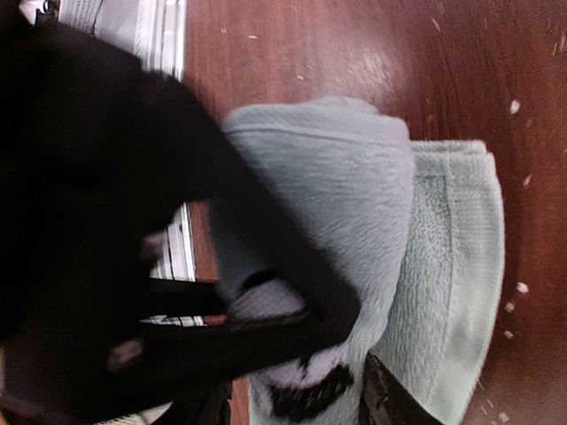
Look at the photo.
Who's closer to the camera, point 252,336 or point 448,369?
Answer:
Point 252,336 is nearer the lens.
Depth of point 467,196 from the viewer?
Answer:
I'd estimate 8 centimetres.
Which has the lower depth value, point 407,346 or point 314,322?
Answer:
Point 314,322 is closest.
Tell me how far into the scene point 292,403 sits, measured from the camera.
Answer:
Roughly 8 centimetres from the viewpoint.
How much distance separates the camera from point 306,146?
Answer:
Looks like 9 centimetres.
